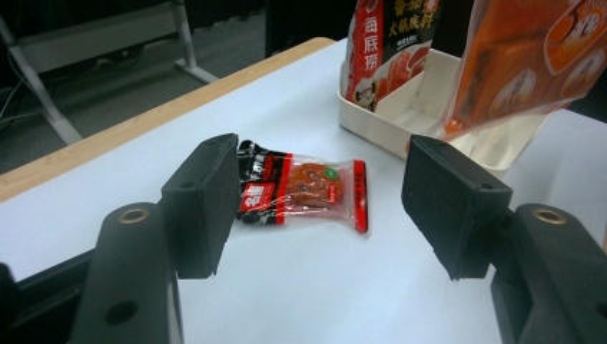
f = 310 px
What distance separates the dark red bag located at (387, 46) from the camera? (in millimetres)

378 millimetres

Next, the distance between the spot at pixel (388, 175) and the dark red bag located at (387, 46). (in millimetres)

158 millimetres

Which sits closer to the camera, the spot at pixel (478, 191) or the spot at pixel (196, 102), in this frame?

The spot at pixel (478, 191)

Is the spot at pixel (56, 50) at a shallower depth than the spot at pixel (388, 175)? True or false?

False

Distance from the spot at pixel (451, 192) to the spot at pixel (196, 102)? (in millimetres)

488 millimetres

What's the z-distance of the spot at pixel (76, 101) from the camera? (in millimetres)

1640 millimetres

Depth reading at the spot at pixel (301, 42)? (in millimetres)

1520 millimetres

